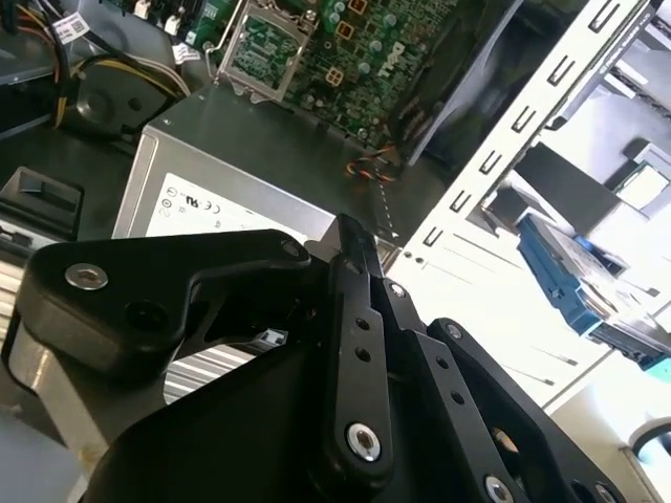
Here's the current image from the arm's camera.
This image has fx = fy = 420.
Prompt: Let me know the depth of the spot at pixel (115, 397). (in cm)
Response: 7

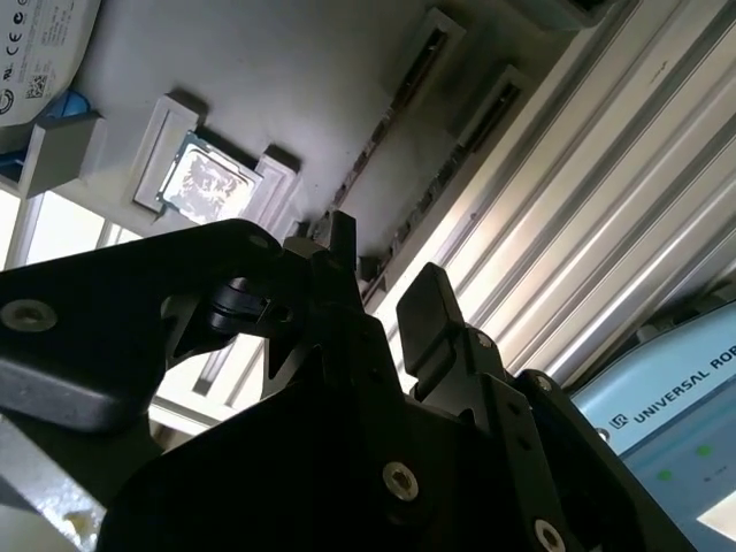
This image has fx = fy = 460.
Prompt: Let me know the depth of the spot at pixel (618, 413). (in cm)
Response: 25

